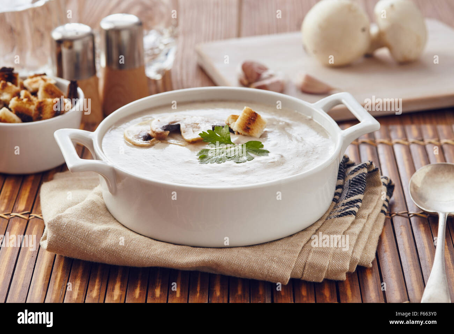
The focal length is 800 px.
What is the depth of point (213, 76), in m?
0.77
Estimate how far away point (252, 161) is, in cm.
52.1
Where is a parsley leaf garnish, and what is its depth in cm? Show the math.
Position in the image: (228, 148)
Opposite edges: (200, 150), (269, 152)
Apparent size = sqrt((269 - 200)^2 + (152 - 150)^2) = 69 px
Real size ≈ 4.5 cm
Distance from the camera = focal length * real size / apparent size = 800 * 4.5 / 69 = 52.2 cm
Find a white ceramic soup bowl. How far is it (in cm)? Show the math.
Position in the image: (218, 202)
Opposite edges: (71, 171), (377, 128)
Apparent size = sqrt((377 - 71)^2 + (171 - 128)^2) = 309 px
Real size ≈ 19.0 cm
Distance from the camera = focal length * real size / apparent size = 800 * 19.0 / 309 = 49.2 cm
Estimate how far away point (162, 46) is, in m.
0.78
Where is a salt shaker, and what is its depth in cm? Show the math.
Position in the image: (122, 62)
Opposite edges: (121, 106), (123, 13)
Apparent size = sqrt((123 - 121)^2 + (106 - 13)^2) = 93 px
Real size ≈ 7.8 cm
Distance from the camera = focal length * real size / apparent size = 800 * 7.8 / 93 = 67.1 cm
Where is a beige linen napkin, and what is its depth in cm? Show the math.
Position in the image: (258, 262)
Opposite edges: (45, 232), (378, 235)
Apparent size = sqrt((378 - 45)^2 + (235 - 232)^2) = 333 px
Real size ≈ 20.7 cm
Distance from the camera = focal length * real size / apparent size = 800 * 20.7 / 333 = 49.7 cm
